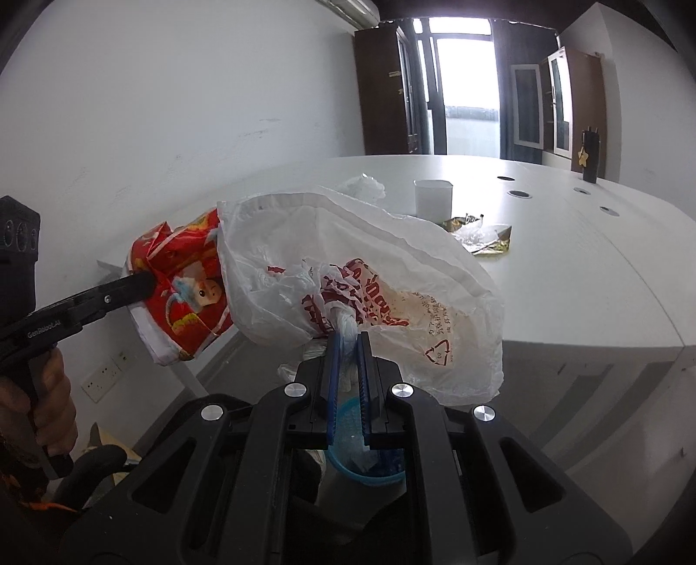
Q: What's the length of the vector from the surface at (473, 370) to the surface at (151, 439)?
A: approx. 125.3 cm
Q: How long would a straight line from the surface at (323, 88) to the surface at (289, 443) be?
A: approx. 215.7 cm
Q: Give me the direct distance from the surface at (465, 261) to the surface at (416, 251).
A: approx. 3.6 cm
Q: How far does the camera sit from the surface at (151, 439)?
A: approx. 73.9 cm
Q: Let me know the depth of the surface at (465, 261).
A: approx. 15.9 cm
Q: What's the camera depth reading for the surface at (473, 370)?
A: approx. 12.2 cm
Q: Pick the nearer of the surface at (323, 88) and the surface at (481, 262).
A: the surface at (481, 262)
